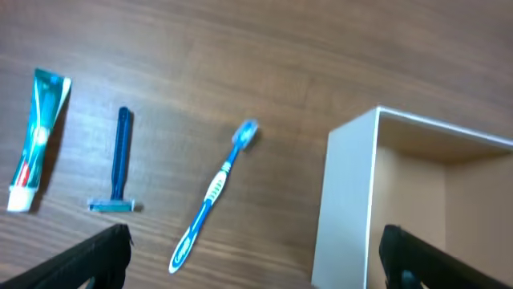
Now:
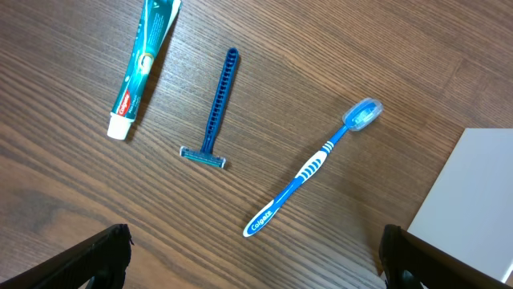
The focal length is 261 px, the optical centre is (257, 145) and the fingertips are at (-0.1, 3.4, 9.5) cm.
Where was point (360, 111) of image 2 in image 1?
[243, 131]
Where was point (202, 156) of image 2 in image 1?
[111, 203]
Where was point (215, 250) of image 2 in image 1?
out of view
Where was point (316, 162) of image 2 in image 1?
[219, 183]
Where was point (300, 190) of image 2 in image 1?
[213, 212]
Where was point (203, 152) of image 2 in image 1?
[113, 200]
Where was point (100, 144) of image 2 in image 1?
[1, 223]
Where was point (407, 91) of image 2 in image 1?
[278, 109]
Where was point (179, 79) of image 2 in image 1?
[79, 144]
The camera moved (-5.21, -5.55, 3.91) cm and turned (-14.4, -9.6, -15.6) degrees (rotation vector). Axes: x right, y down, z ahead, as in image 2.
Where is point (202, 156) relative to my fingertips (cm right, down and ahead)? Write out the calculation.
Same point in image 1: (111, 203)
Lens distortion: small
Corrected for the turn = (111, 203) rotated by (14.4, 9.6, 15.6) degrees = (164, 103)
Parallax in y = 103 − 156 = -53 px
Pixels from centre = 103 − 145 = -42 px
Depth = (focal length × move down − pixels from centre × move ahead) / parallax = (261 × (-5.55) − (-42) × 3.91) / (-53) = (-1448.55 − (-164.22)) / (-53) = -1284.33 / (-53) = 24.2 cm
Right of the camera = (x − centre x) × depth / focal length = (202 − 257) × 24.2 / 261 = -5.1 cm
Down from the camera = (y − centre y) × depth / focal length = (156 − 145) × 24.2 / 261 = 1.0 cm
From the fingertips = (right, down, depth) − fingertips = (-5.1, 1.0, 24.2) − (-0.1, 3.4, 9.5) = (-5.0, -2.4, 14.7) cm
Would the fingertips close on that exact spot? no
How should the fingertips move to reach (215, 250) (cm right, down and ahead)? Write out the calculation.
Same point in image 1: out of view, so can't triangulate
Depth by eye ≈ 27.0 cm
Right of the camera = (x − centre x) × depth / focal length = (215 − 257) × 27.0 / 261 = -4.3 cm
Down from the camera = (y − centre y) × depth / focal length = (250 − 145) × 27.0 / 261 = 10.9 cm
From the fingertips = (right, down, depth) − fingertips = (-4.3, 10.9, 27.0) − (-0.1, 3.4, 9.5) = (-4.2, 7.5, 17.5) cm
Would the fingertips close on that exact spot? no
